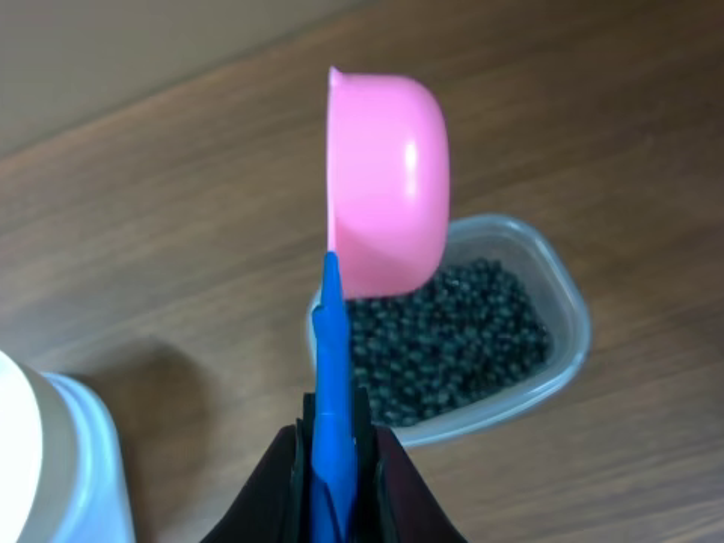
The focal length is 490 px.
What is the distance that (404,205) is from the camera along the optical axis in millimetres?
130

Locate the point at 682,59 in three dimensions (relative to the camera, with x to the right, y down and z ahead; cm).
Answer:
(27.1, -18.0, 42.4)

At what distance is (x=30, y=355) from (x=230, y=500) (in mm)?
220

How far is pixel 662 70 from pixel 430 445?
0.367 meters

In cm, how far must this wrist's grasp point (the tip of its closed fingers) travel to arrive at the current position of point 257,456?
28.6

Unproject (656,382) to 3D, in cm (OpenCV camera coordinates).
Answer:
(19.8, 7.5, 33.8)

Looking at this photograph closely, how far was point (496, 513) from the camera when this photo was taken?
0.322m

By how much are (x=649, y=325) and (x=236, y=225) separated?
1.080 ft

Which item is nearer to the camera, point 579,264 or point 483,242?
point 483,242

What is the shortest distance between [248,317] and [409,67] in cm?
27.5

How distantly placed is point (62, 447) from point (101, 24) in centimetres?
35.2

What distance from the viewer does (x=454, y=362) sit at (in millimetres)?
306

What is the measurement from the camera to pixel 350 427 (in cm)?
8.1

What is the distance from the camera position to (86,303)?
0.415 meters

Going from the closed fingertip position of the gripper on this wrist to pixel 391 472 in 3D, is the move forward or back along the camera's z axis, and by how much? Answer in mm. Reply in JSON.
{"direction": "back", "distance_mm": 22}

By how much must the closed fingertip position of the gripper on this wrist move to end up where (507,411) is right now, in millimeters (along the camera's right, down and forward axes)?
(87, 45, 187)

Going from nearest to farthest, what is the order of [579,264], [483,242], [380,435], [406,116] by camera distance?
[380,435]
[406,116]
[483,242]
[579,264]

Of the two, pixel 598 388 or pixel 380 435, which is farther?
pixel 598 388

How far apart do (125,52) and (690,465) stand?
1.826ft

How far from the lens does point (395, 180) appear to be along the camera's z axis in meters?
0.127

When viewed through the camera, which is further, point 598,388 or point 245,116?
point 245,116

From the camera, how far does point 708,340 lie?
1.126 feet

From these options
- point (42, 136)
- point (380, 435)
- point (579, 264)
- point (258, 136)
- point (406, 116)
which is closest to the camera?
point (380, 435)

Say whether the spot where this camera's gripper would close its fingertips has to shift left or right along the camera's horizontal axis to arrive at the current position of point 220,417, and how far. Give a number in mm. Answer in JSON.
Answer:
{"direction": "left", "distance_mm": 102}

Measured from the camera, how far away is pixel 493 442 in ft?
1.106

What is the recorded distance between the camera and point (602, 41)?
44.2 cm

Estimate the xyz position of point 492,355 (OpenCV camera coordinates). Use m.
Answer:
(0.083, 0.053, 0.317)
